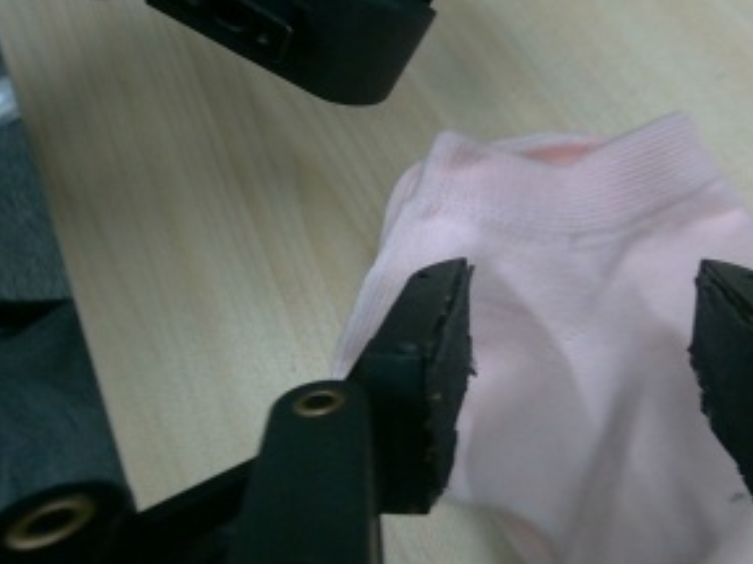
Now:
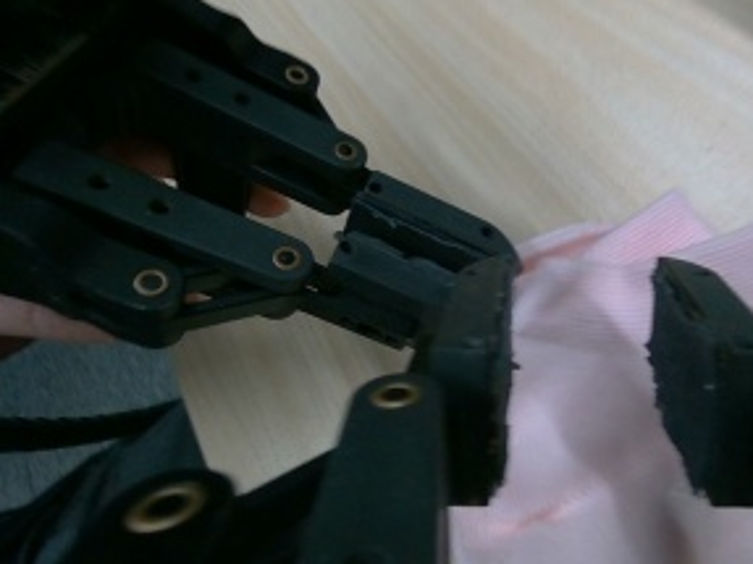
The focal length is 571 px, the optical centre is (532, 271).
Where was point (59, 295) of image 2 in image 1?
moved
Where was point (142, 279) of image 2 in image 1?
moved
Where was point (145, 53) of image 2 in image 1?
moved
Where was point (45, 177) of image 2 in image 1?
moved
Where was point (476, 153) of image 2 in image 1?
[456, 46]
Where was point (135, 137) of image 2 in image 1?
moved
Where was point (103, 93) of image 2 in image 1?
moved
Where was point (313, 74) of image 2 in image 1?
moved
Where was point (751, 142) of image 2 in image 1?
out of view
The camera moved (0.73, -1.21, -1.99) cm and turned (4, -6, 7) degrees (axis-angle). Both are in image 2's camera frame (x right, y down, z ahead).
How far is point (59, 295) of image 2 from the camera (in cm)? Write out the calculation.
Same point in image 1: it moved, so can't triangulate
Estimated depth ≈ 10.2 cm
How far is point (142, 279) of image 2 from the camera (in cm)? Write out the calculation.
Same point in image 1: it moved, so can't triangulate
Estimated depth ≈ 10.5 cm
